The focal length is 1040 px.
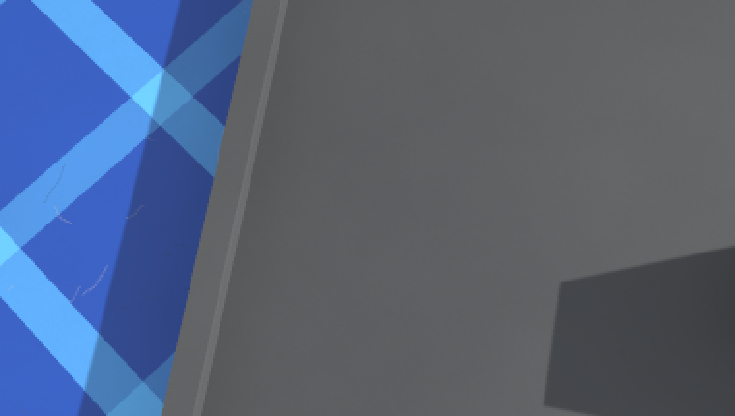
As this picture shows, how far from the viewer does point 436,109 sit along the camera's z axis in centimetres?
26.4

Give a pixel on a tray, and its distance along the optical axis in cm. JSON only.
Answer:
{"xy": [585, 254], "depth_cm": 25.0}

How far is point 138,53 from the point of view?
0.894 feet

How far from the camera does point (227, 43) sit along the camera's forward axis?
27.4 cm

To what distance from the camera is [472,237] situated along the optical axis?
251 millimetres

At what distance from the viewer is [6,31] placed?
275 mm

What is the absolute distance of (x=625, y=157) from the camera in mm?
259
